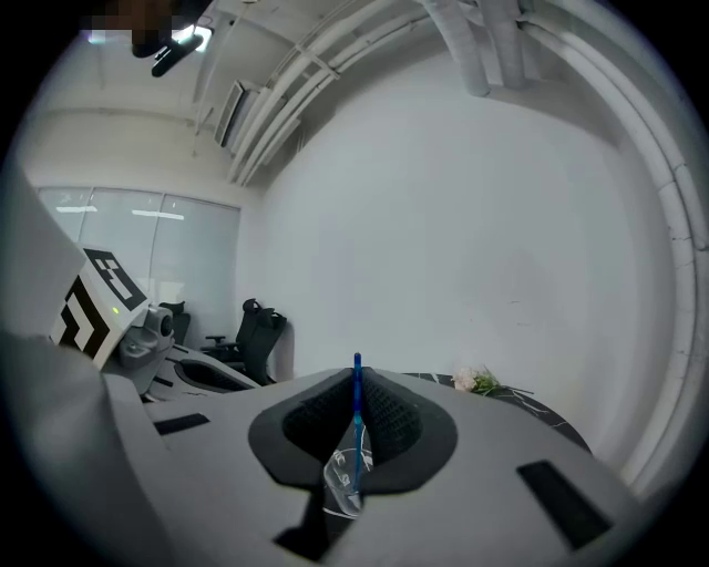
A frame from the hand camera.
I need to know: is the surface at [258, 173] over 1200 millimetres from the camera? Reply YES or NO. YES
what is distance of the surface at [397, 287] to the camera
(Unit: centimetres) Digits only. 77.9
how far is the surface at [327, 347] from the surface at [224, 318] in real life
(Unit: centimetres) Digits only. 194.0
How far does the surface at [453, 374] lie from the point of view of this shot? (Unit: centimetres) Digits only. 58.1
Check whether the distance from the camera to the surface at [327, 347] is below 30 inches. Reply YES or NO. NO
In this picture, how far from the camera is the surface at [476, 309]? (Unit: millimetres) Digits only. 549
